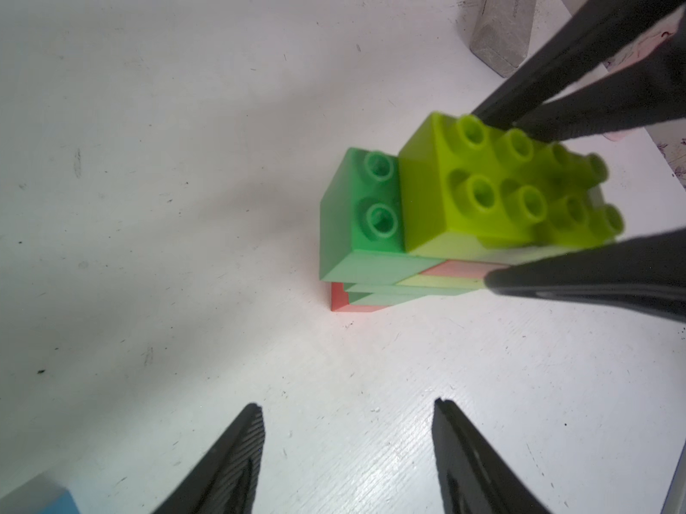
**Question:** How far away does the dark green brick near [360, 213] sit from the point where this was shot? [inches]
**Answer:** 3.3 inches.

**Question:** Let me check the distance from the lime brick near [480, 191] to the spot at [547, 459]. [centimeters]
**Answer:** 28.0 centimeters.

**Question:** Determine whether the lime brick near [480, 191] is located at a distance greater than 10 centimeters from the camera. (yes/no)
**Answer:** No.

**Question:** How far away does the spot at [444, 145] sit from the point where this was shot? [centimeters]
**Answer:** 7.5 centimeters.

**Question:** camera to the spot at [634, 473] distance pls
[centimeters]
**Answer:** 26.9 centimeters.

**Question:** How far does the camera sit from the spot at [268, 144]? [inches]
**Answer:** 9.0 inches.

